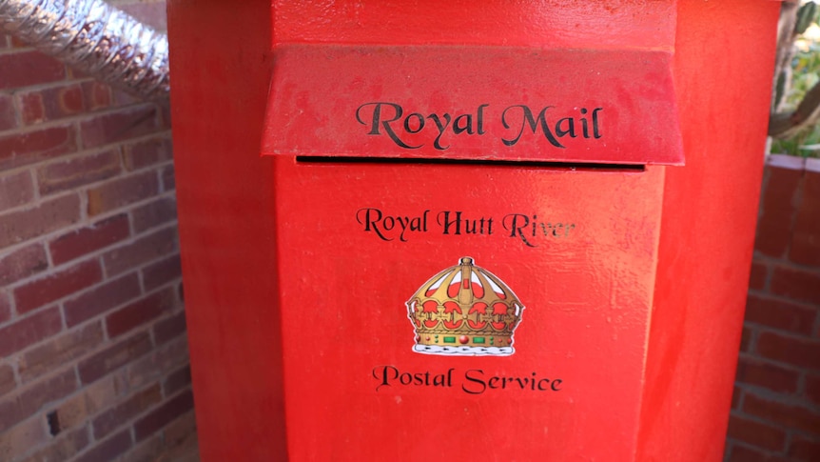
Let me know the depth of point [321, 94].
1.43 metres
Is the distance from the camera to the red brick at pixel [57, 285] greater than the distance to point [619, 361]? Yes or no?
Yes
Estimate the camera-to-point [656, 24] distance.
1.43 metres
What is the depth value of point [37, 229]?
2.03 metres
